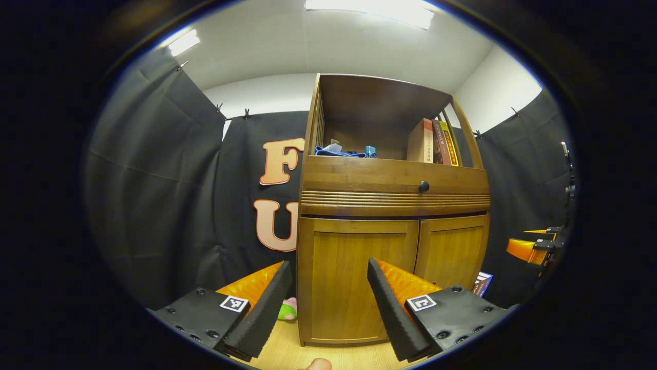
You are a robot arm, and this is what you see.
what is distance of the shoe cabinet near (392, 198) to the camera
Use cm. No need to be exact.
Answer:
34 cm.
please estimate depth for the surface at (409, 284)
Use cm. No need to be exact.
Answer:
9 cm.
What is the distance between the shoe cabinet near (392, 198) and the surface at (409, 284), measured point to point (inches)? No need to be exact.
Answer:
11 in.
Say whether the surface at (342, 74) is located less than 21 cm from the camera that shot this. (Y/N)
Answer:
N.
